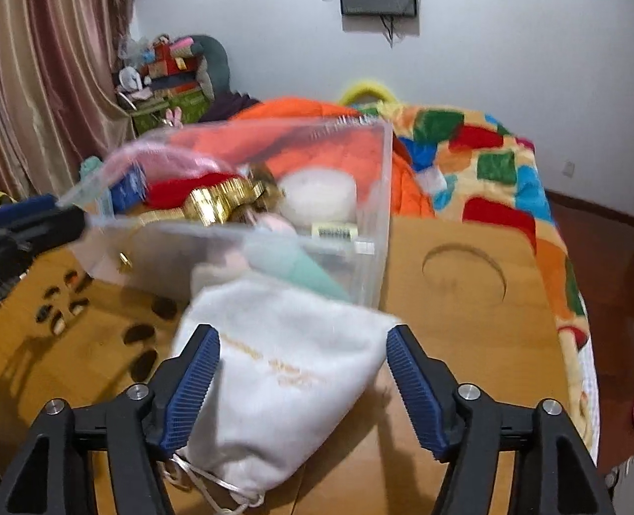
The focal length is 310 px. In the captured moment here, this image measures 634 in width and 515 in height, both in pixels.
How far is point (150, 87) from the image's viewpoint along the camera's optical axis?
1.50 metres

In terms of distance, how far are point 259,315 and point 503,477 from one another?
159 millimetres

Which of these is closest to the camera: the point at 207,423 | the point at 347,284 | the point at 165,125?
the point at 207,423

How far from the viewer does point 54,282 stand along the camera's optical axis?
22.5cm

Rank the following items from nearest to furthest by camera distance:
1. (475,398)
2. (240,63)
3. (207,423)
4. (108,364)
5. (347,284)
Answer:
(475,398)
(207,423)
(347,284)
(108,364)
(240,63)

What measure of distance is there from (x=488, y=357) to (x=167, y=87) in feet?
6.37

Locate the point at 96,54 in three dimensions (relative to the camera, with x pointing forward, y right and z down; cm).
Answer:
(122.2, -135.6, -127.9)

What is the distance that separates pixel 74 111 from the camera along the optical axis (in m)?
1.27

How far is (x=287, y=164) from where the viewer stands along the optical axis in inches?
10.92

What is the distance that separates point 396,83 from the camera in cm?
146.9

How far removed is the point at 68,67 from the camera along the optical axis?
1090mm

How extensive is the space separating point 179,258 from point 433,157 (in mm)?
743

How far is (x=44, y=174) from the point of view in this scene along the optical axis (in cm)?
119.8

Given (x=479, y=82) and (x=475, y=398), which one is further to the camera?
(x=479, y=82)

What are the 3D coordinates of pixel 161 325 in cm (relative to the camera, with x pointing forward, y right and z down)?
(19.0, -10.7, 4.7)

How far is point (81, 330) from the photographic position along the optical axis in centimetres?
18.4

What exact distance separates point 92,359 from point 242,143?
22.9 centimetres

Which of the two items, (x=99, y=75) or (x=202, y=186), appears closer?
(x=202, y=186)

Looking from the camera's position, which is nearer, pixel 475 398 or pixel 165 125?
pixel 475 398

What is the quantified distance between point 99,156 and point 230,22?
1.18 m

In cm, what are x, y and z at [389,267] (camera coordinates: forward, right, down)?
(22.3, 5.4, 0.7)

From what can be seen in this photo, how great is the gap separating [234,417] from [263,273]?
7.1 centimetres

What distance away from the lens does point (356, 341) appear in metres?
0.12
